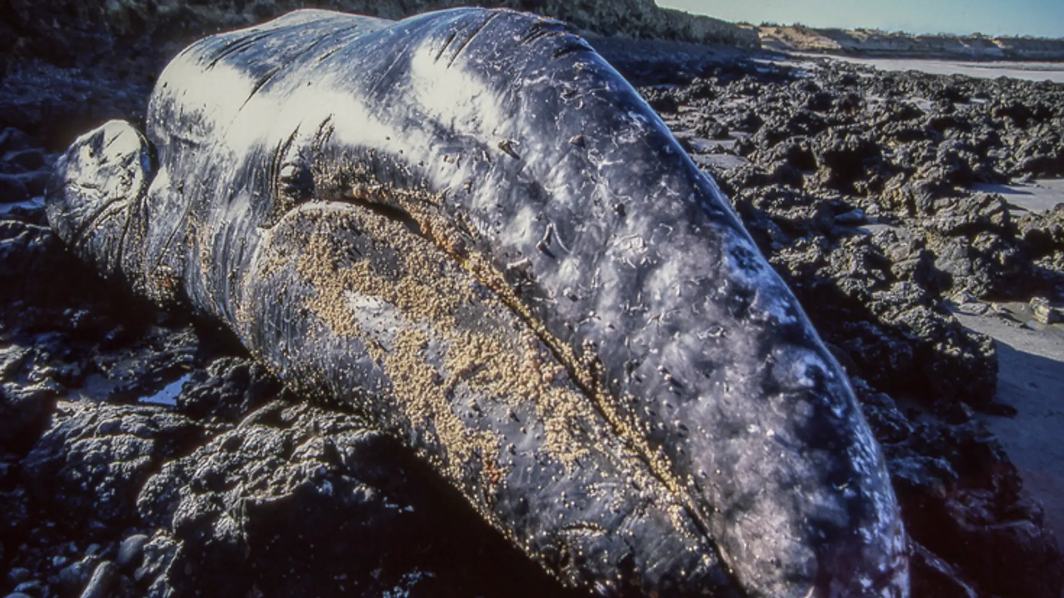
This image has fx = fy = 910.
Q1. I'd like the distance from the camera to the beached whale carcass. Report lengths in m.
A1. 2.85 m

Q2. please estimate depth for the point at <775, 478>
Report lengths in m.
A2. 2.41 m

Q3. Can you tell how far the point at <579, 415> is from the camera in m?
A3. 2.71 m

Q4. Answer this for the image: the point at <492, 197> closer to the camera than the point at <346, 232>? Yes or no?
A4. yes

Q5. Distance, the point at <346, 232> to the beached whale carcass at <501, 296> in m?
A5. 0.70 m

Q6. What's the straight distance from the point at <492, 197> over to the point at <775, 478> in m?
A6. 1.16 m

